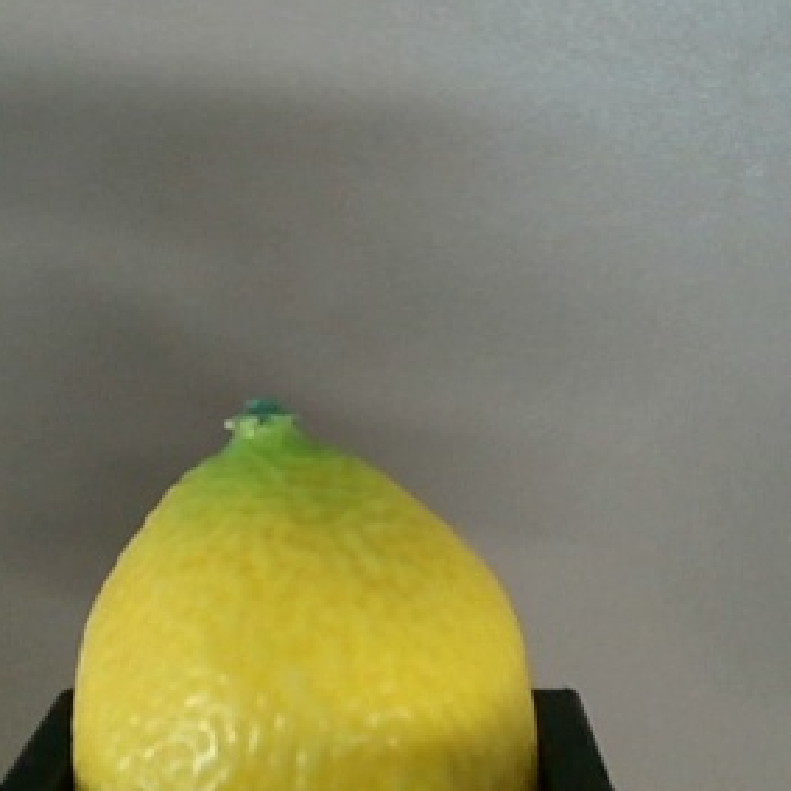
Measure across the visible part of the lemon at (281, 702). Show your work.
True size ≈ 5.3 cm
Endpoints: (76, 702), (529, 702)
Size in pixels = 529 − 76 = 453 px
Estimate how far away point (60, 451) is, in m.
0.302
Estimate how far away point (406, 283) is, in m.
0.286
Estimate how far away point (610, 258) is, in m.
0.282
